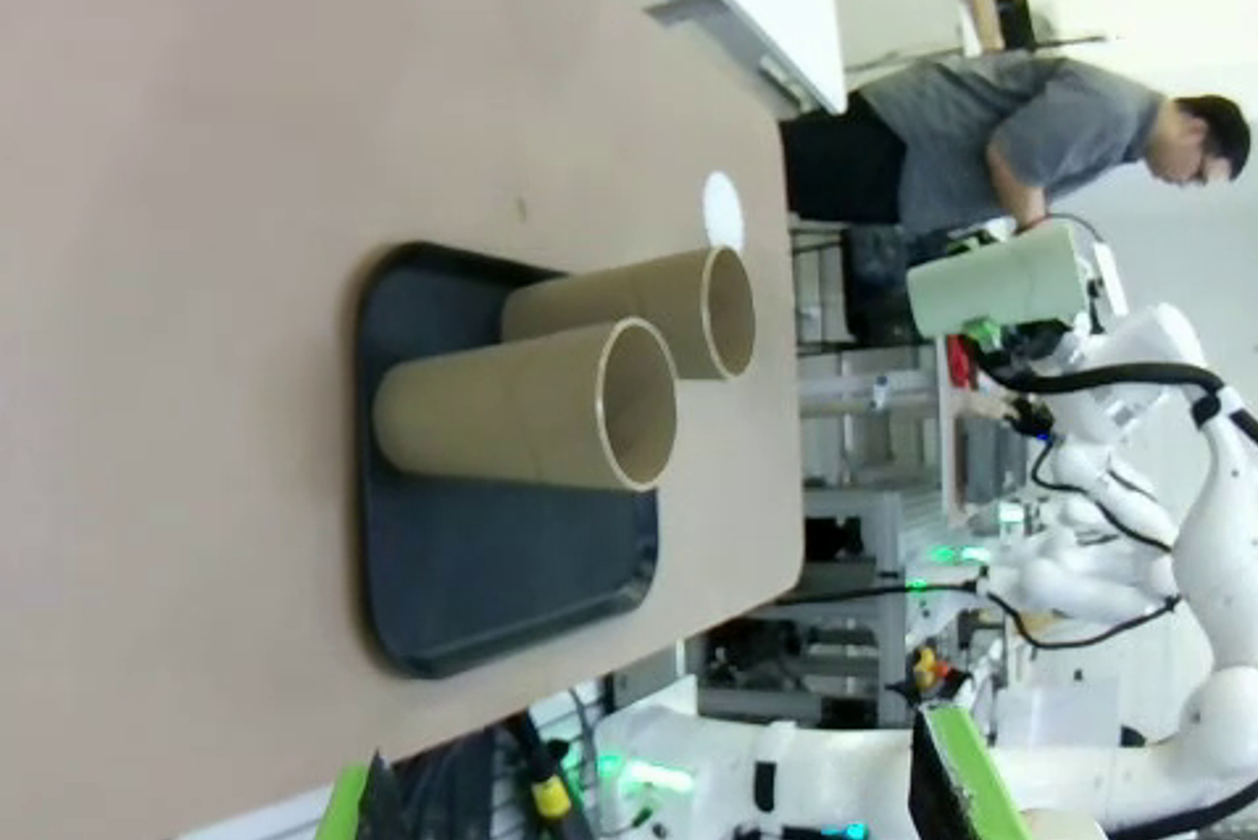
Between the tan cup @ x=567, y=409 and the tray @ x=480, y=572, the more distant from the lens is the tray.
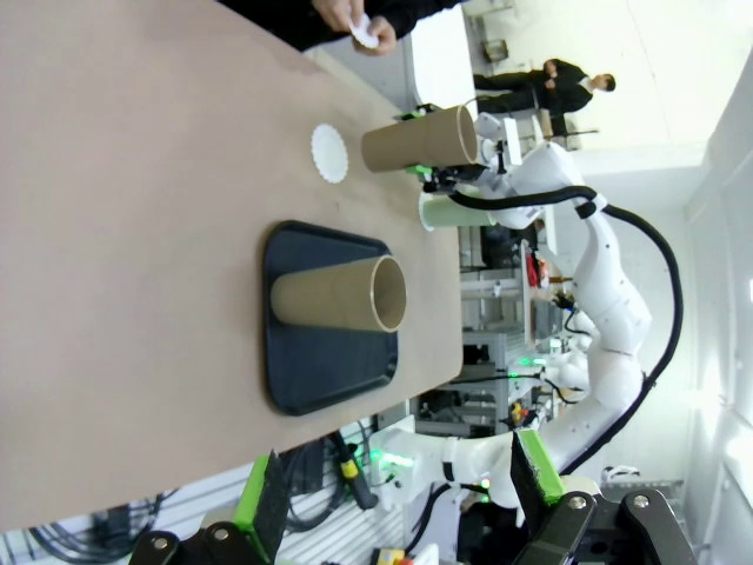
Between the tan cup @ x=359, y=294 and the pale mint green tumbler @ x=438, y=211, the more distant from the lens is the pale mint green tumbler.
